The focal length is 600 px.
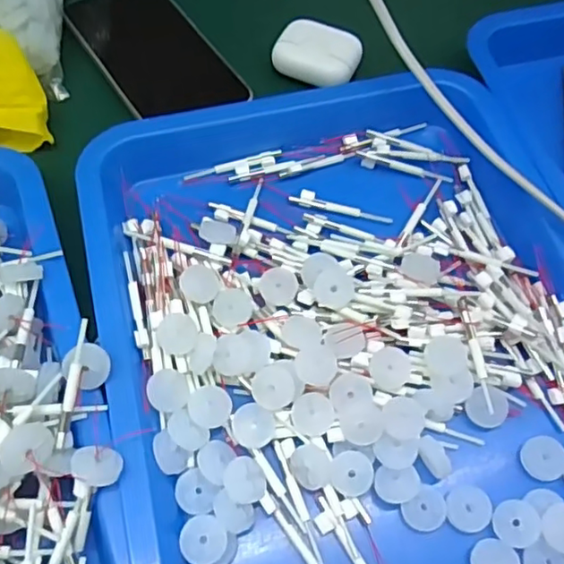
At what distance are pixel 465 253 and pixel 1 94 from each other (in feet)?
0.980

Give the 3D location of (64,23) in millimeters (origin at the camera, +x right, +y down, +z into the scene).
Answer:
(-155, -184, 425)

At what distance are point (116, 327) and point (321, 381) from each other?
106 millimetres

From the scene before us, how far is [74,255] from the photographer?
0.317 meters

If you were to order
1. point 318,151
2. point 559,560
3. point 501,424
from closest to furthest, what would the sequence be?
point 559,560, point 501,424, point 318,151

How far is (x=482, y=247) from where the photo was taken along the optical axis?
1.157 feet

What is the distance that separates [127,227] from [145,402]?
109mm

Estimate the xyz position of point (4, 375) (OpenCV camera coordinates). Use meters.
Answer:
(-0.124, 0.042, 0.267)

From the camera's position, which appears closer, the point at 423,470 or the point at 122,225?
the point at 423,470

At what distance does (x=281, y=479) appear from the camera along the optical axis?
0.290 meters

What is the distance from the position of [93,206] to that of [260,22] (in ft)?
0.688

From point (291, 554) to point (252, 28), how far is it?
0.357 m

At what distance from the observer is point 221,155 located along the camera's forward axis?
380 mm

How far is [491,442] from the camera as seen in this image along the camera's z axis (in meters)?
0.304

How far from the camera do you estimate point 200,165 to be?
1.237 feet

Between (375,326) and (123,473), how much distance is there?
14.2 centimetres

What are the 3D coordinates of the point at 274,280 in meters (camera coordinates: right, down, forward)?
(-0.004, -0.001, 0.327)

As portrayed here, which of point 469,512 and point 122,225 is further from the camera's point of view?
point 122,225

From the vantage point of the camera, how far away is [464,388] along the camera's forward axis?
0.996 ft

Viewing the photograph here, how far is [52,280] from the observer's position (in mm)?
311

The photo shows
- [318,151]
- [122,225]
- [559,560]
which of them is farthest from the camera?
[318,151]

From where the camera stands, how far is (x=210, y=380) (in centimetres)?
30.7
